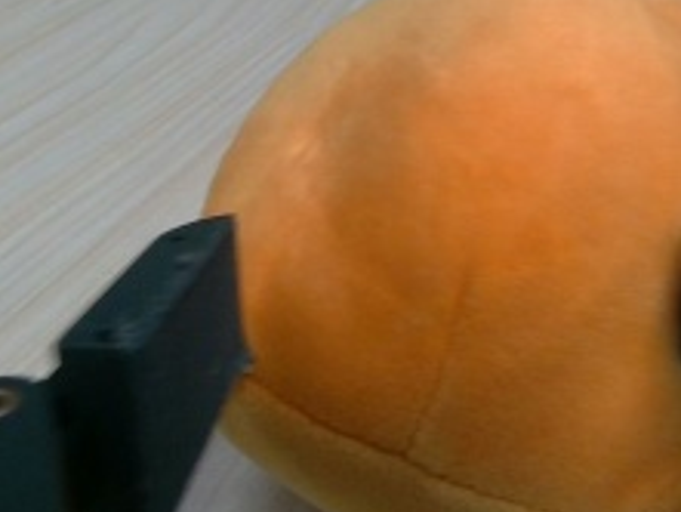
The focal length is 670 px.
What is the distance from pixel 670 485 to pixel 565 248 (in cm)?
3.5

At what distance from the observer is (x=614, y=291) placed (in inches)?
3.42

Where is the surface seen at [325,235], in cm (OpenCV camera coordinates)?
(-0.2, -0.3, 9.5)

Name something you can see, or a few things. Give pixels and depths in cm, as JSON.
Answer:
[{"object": "plush", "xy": [491, 226], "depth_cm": 8.7}]

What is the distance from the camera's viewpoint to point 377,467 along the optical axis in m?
0.094

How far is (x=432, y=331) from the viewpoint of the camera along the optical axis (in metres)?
0.089

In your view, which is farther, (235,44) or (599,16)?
(235,44)

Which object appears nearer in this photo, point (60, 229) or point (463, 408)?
point (463, 408)

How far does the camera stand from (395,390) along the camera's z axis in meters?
0.091

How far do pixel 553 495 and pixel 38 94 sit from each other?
264 mm

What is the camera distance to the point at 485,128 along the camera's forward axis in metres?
0.088

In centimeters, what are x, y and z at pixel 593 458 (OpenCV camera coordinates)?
(3.4, 2.7, 8.8)

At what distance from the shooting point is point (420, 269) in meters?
0.089

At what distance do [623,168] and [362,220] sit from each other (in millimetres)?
36

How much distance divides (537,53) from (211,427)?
6.5 centimetres

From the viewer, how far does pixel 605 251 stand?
87 millimetres

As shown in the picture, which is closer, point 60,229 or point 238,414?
point 238,414

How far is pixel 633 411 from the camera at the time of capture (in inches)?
3.44
